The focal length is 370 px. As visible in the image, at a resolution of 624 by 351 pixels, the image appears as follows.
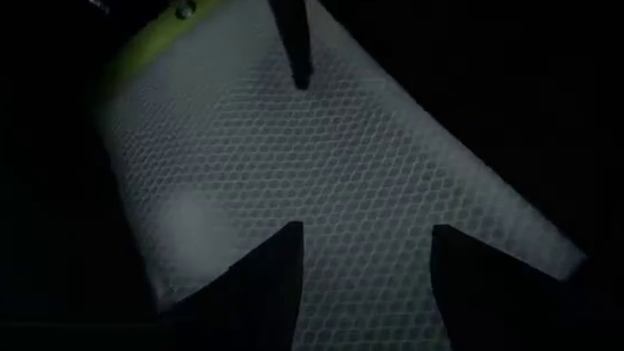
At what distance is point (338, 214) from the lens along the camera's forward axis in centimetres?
13.8

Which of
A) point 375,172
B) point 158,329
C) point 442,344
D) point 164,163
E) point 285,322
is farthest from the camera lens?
point 164,163

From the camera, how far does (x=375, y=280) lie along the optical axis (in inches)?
4.88

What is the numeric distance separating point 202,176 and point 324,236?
0.208ft

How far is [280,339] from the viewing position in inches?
2.99

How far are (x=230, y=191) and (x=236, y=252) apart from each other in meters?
0.03

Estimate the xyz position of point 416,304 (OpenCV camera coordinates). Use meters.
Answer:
(0.034, 0.042, 0.117)

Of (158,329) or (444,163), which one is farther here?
(444,163)

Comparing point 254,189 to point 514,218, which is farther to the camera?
point 254,189

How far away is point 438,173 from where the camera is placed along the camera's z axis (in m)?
0.13

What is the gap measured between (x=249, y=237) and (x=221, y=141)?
0.161 ft

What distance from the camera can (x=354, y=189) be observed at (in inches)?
5.51

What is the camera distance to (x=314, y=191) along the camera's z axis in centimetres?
14.5

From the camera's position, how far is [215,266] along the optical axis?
145 millimetres

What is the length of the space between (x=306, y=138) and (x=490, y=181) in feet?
0.24

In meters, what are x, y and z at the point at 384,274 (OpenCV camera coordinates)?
(0.025, 0.033, 0.124)

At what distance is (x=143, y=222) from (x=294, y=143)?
7.6 cm

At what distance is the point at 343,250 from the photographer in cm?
13.1

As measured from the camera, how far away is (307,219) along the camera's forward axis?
0.14 metres

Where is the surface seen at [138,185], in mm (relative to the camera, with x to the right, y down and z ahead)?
(-81, 5, 174)

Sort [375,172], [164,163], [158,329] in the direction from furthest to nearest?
[164,163], [375,172], [158,329]

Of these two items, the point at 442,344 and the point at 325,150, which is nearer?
the point at 442,344

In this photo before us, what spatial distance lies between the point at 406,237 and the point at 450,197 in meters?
0.02
